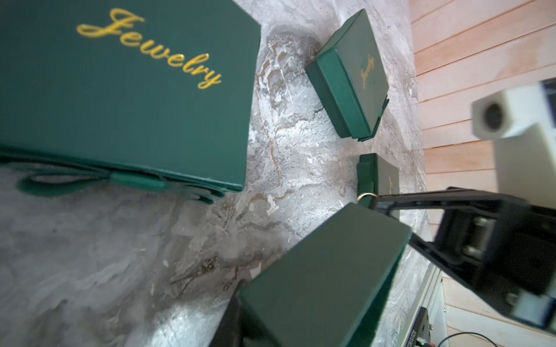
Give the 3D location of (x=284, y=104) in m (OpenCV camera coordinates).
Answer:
(0.010, -0.056, 0.162)

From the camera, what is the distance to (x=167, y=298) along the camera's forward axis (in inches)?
3.87

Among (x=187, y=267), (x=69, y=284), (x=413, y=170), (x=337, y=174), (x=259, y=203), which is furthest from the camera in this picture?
(x=413, y=170)

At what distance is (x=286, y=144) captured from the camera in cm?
16.1

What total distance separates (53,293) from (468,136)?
2.281ft

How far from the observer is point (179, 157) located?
7.2 cm

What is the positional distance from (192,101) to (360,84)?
0.526 feet

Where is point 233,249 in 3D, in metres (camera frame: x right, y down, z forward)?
(-0.025, 0.043, 0.124)

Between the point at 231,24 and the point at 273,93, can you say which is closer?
the point at 231,24

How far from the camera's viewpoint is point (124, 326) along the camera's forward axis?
3.40 inches

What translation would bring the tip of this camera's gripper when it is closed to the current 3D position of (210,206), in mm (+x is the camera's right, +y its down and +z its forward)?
(-37, -34, 20)

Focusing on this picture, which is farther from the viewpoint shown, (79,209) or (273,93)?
(273,93)

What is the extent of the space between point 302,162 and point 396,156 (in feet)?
0.855

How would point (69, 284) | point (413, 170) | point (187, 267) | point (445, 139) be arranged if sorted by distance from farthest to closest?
point (445, 139), point (413, 170), point (187, 267), point (69, 284)

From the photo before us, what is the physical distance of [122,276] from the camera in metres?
0.087

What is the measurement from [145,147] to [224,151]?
29 millimetres

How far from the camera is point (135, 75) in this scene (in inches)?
2.51

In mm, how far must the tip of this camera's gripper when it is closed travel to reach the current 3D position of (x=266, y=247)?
47

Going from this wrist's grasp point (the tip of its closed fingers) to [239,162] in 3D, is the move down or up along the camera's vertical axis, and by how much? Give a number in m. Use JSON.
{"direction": "up", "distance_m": 0.057}

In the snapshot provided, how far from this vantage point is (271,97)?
152 millimetres

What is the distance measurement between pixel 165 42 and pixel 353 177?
0.719ft

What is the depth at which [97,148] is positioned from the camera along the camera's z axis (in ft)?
0.187

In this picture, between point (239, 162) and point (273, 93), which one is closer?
point (239, 162)

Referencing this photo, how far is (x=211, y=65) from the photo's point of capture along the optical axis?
3.23 inches

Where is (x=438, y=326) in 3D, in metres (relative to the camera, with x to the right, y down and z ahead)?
(0.414, 0.348, 0.485)

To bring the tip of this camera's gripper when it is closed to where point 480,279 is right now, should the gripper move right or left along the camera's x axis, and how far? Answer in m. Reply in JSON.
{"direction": "right", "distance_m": 0.139}

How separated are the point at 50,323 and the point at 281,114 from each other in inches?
6.24
